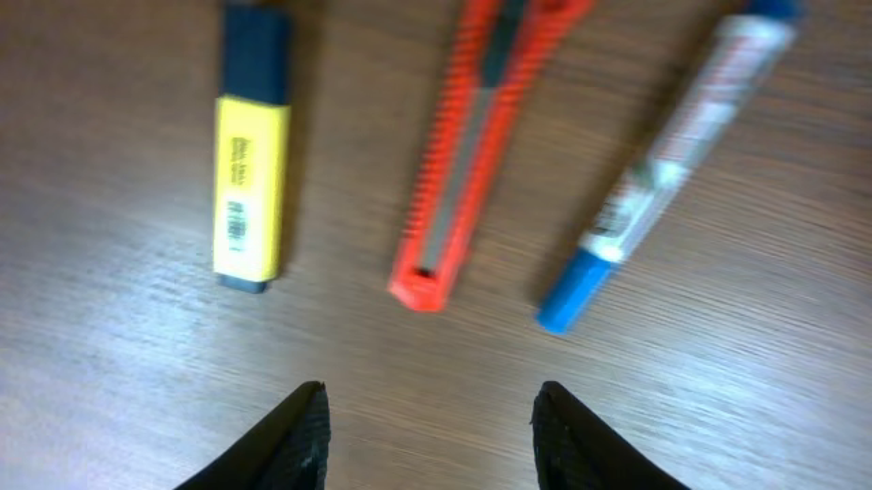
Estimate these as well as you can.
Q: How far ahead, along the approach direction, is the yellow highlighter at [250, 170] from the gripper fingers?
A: 9.8 centimetres
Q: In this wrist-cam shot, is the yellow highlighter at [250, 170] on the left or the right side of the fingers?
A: left
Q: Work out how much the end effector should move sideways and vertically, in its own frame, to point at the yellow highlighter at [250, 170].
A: left: 7.3 centimetres; up: 2.2 centimetres
